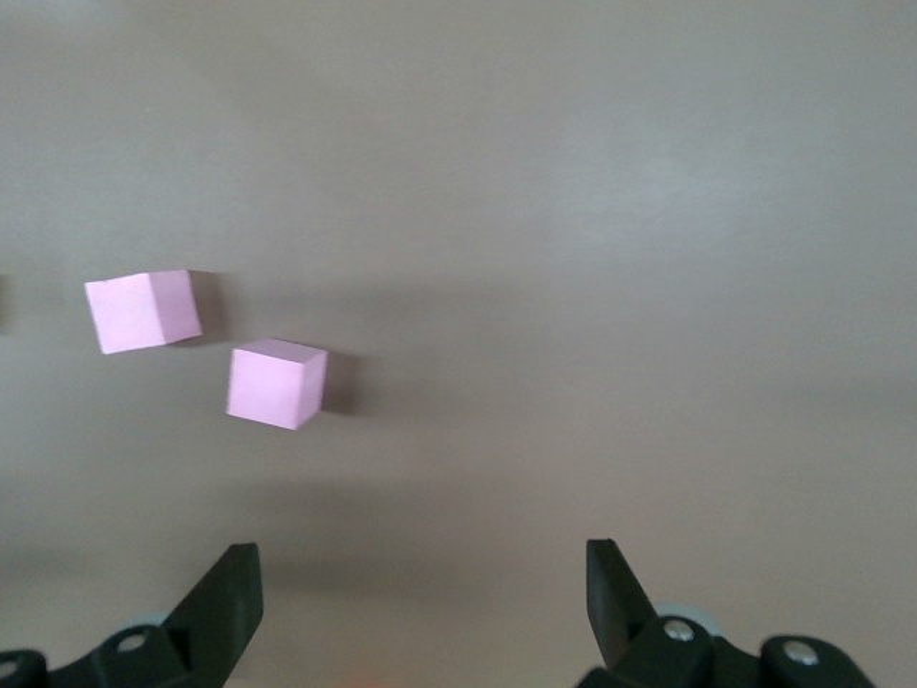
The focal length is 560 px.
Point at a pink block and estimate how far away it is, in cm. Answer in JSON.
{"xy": [275, 376], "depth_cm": 46.7}
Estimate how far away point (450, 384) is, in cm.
51.5
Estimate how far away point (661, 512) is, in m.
0.520
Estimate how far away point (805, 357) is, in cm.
47.9
